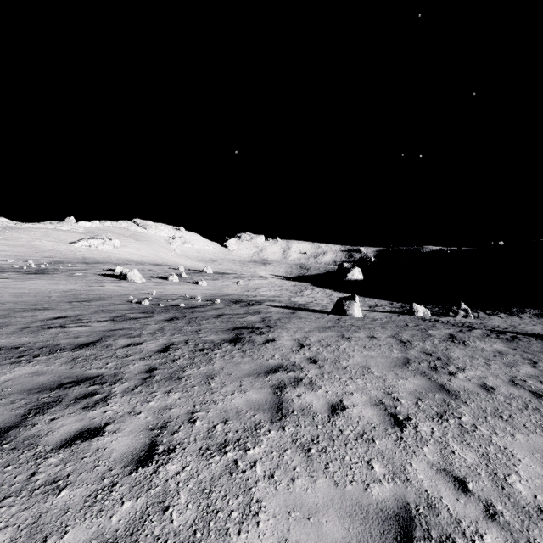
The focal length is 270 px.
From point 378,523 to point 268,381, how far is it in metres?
3.36

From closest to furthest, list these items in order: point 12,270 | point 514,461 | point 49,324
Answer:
point 514,461 → point 49,324 → point 12,270

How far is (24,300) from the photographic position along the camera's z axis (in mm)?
13727

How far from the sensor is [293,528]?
278 centimetres

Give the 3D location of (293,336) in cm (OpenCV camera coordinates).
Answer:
(81, 234, 980)

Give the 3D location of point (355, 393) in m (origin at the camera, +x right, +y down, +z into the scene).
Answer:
(1.81, 2.61, 5.82)

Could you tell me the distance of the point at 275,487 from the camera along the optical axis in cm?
325

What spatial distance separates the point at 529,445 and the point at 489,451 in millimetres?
856

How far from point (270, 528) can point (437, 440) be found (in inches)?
125

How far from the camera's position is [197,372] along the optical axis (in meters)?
6.18

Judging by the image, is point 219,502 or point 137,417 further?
point 137,417

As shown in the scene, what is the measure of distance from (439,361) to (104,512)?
8.67 metres

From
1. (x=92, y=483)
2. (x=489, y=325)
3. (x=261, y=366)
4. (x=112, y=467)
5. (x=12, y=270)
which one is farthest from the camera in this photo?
(x=12, y=270)

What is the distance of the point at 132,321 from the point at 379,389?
356 inches

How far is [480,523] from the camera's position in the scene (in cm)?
302

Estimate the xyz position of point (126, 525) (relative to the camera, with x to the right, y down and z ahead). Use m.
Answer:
(-1.42, 2.49, 2.66)

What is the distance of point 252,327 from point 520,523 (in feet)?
28.5

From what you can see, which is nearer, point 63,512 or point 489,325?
point 63,512

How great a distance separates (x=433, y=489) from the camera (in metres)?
3.44

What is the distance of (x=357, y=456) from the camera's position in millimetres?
3883

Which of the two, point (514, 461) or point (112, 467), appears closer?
point (112, 467)

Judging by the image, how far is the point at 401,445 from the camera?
13.8ft

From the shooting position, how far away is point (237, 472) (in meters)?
3.42
